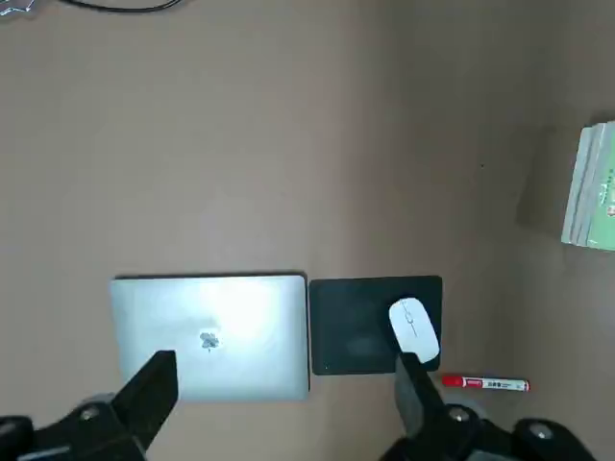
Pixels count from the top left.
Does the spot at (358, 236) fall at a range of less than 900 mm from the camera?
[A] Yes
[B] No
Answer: A
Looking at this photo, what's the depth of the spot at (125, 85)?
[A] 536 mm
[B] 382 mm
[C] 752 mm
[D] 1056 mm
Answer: A
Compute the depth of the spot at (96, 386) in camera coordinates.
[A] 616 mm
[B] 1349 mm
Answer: A
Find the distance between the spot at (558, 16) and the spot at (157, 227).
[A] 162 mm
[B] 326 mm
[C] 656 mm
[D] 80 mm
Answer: C
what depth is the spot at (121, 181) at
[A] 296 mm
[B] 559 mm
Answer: B
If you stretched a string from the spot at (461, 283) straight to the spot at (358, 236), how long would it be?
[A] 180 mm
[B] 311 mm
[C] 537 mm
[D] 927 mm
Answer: A
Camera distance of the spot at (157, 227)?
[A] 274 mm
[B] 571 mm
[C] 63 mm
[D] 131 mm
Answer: B
